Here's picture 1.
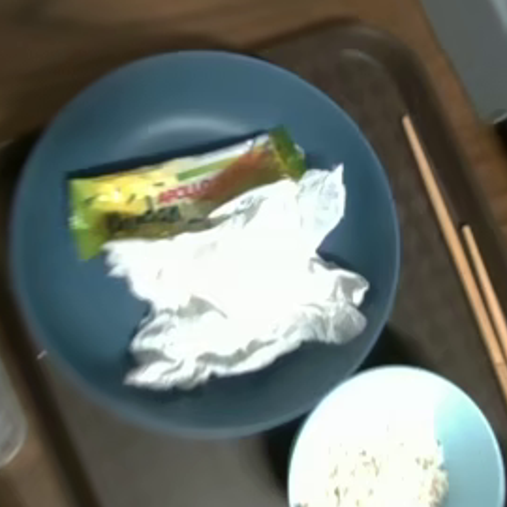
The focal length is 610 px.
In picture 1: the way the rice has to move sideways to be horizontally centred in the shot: left.
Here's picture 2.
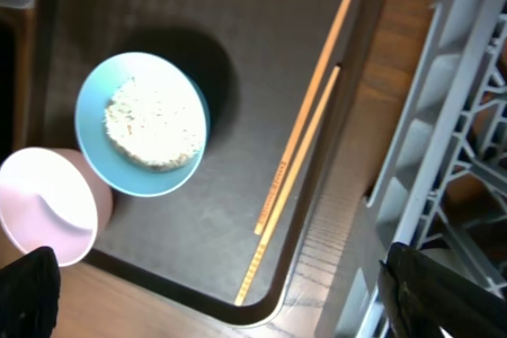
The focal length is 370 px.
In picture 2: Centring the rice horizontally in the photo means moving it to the right.
